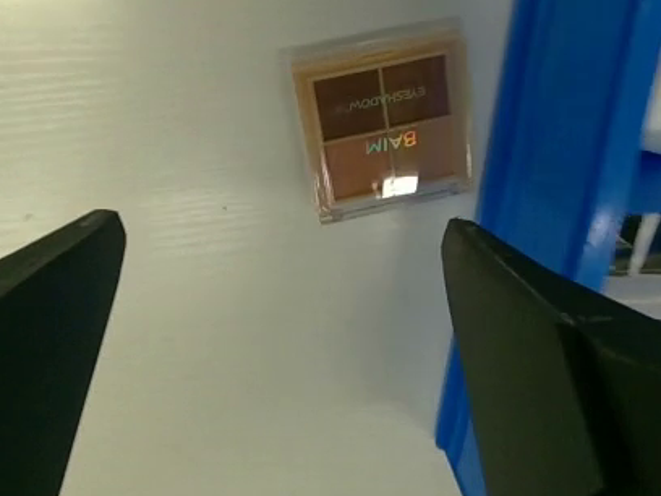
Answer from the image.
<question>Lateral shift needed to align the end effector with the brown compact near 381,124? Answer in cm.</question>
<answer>Right 3.6 cm</answer>
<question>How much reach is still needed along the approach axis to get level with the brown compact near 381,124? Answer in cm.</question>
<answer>9.0 cm</answer>
